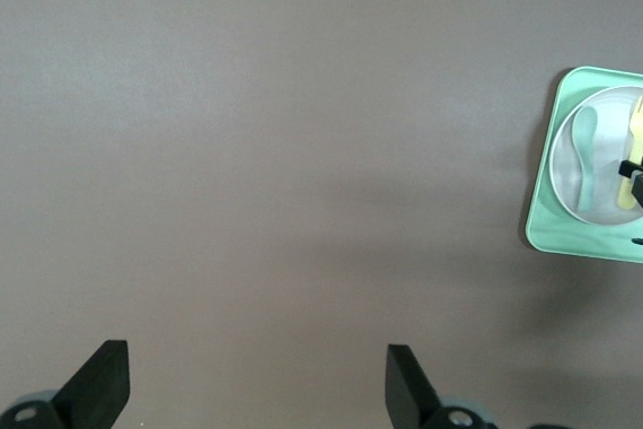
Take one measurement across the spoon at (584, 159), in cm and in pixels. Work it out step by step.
Real size: about 14.9 cm
Edge pixels: (584, 106), (584, 210)
Size in pixels = 210 - 106 = 104 px
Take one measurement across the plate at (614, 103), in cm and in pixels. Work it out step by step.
Real size: about 18.8 cm
Edge pixels: (596, 93), (596, 224)
Size in pixels = 224 - 93 = 131 px
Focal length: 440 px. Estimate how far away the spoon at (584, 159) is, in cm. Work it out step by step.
Depth = focal length * real size / size in pixels = 440 * 14.9 / 104 = 63.0 cm
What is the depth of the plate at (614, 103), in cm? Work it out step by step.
Depth = focal length * real size / size in pixels = 440 * 18.8 / 131 = 63.1 cm
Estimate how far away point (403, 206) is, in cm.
63.0
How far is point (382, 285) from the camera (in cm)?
64.8
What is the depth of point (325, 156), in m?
0.613
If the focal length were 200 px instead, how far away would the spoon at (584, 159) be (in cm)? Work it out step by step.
Depth = focal length * real size / size in pixels = 200 * 14.9 / 104 = 28.7 cm
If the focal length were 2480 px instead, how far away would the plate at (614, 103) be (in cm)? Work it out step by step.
Depth = focal length * real size / size in pixels = 2480 * 18.8 / 131 = 355.9 cm
